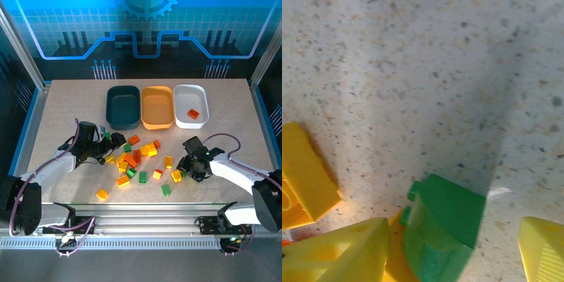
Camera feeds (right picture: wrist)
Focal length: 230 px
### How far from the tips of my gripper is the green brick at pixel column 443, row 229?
My estimate: 1.5 cm.

